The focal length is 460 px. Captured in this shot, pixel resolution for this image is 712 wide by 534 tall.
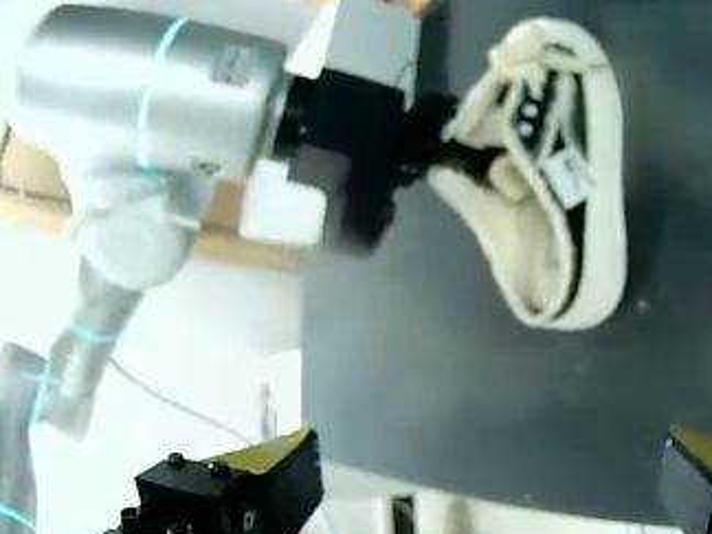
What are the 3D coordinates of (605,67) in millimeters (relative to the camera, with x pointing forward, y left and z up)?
(293, -178, 155)

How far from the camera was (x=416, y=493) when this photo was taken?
1.68 meters

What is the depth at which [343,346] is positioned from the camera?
2.272ft

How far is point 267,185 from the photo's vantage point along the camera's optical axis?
878 mm

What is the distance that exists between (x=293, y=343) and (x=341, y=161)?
1.47m

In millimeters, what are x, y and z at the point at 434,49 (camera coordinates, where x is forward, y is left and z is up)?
(600, -94, 305)

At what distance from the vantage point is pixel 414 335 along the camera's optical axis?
0.51 meters

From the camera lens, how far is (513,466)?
34.1 centimetres

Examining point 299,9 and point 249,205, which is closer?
point 249,205

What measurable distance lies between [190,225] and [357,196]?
13.1cm

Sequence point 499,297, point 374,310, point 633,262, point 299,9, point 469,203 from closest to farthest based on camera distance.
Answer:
point 633,262, point 469,203, point 499,297, point 374,310, point 299,9

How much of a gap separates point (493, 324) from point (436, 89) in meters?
0.33

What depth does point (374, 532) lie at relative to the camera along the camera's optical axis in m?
1.68

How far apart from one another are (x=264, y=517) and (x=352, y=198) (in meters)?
0.21

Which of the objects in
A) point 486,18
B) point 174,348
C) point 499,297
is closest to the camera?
point 499,297

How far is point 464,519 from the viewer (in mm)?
1441

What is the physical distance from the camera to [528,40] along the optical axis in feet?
0.98

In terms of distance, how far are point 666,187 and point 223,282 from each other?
1.56m

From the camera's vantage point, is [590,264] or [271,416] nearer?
[590,264]

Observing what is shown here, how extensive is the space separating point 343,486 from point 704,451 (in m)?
1.49

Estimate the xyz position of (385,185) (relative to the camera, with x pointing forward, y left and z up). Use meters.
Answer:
(0.280, -0.017, 0.049)

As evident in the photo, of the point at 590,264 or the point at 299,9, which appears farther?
the point at 299,9

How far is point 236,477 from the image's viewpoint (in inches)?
3.34
